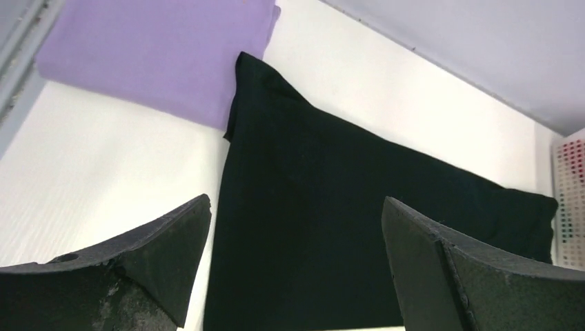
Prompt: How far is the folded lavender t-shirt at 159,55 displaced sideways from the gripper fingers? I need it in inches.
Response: It comes to 7.0 inches left.

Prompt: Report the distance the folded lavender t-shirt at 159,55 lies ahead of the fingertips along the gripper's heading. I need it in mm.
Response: About 268 millimeters, forward only.

